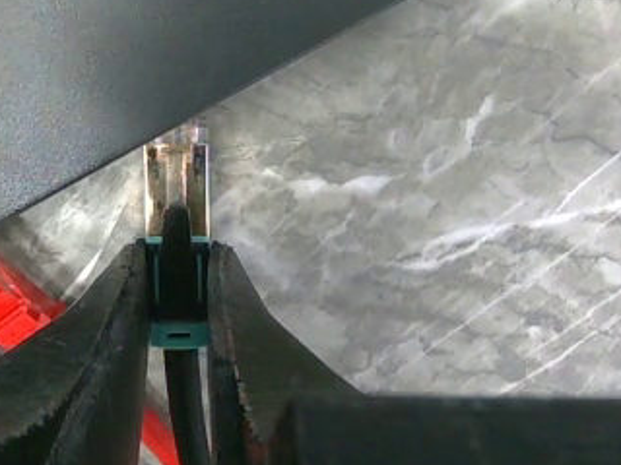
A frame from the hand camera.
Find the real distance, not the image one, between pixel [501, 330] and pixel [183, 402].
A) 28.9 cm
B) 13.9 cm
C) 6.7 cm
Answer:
C)
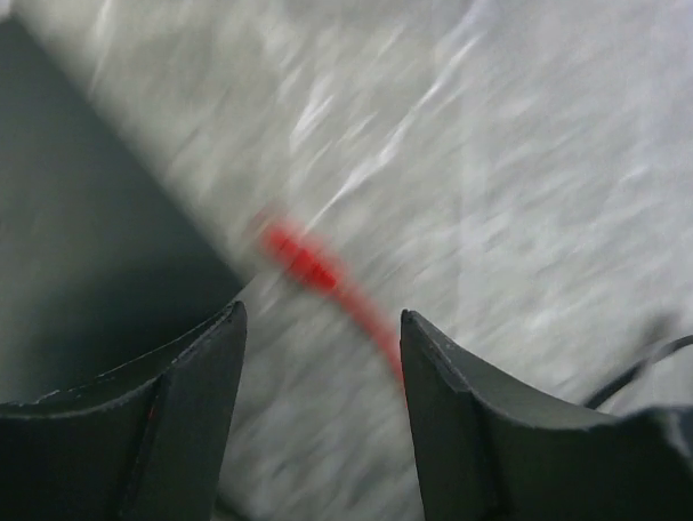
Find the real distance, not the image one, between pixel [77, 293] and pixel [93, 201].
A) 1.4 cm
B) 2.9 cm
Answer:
B)
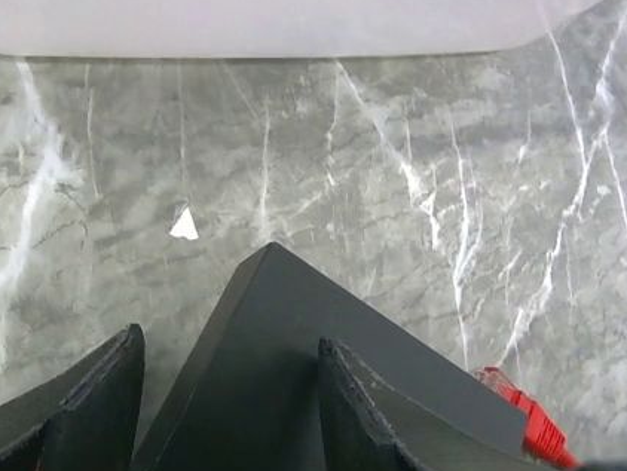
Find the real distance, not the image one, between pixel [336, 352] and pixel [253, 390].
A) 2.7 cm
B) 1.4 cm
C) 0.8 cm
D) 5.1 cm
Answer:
A)
